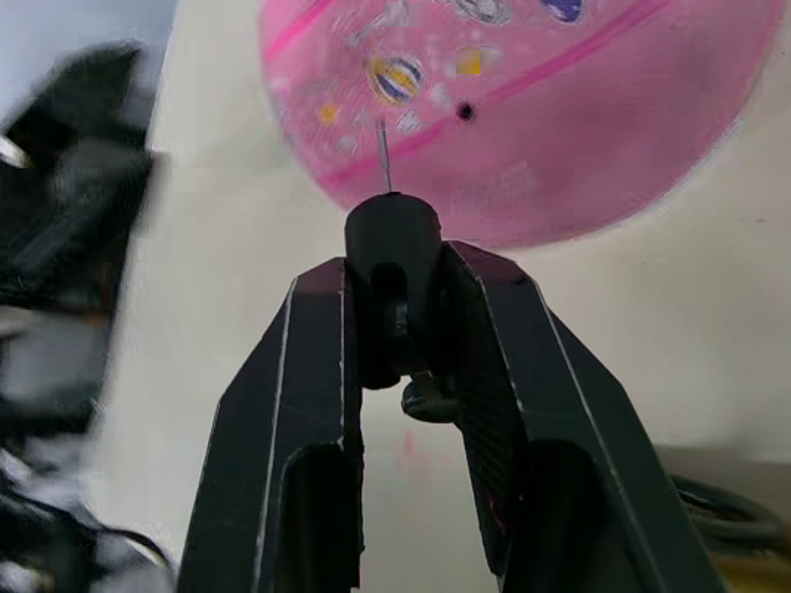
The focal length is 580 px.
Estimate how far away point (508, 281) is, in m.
0.079
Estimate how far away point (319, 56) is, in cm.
19.7
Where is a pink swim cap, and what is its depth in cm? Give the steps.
Location: (552, 46)
Edge pixels: (264, 65), (760, 65)
Apparent size = 760 − 264 = 496 px
Real size ≈ 15.0 cm
Distance from the camera = focal length × real size ÷ apparent size = 580 × 15.0 ÷ 496 = 17.5 cm
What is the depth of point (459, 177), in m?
0.203
